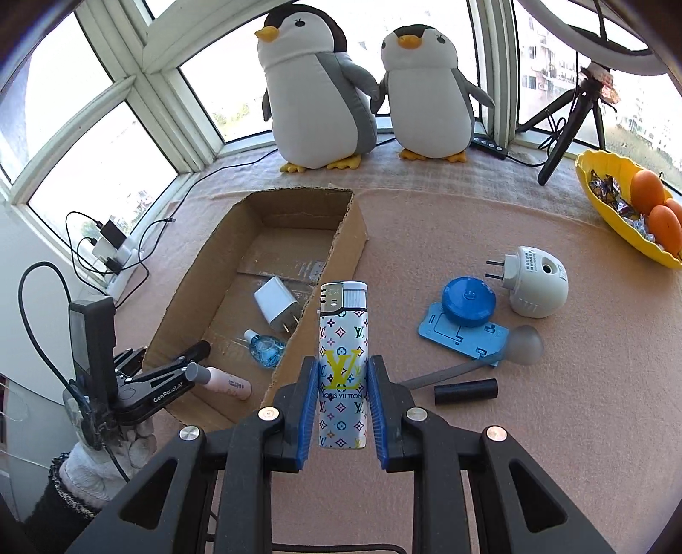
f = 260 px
Q1. If your gaze crosses the photo side to side and lands on the black cylinder at [484, 389] later than the white patterned lighter, which edge is it heading toward, right or left?
A. left B. right
A1. B

Q2. Assuming identical actual sizes, which would cover more pixels: the black cylinder at [484, 389] or the white patterned lighter?
A. the white patterned lighter B. the black cylinder
A2. A

Q3. If the black cylinder at [484, 389] gets towed away from the middle of the image, which side goes last, right or left?
A. left B. right
A3. A

Q4. If a portrait-mode effect kept the foreground crisp and blurred the background, which of the black cylinder at [484, 389] or the white patterned lighter would end up sharper?
A. the white patterned lighter B. the black cylinder
A4. A

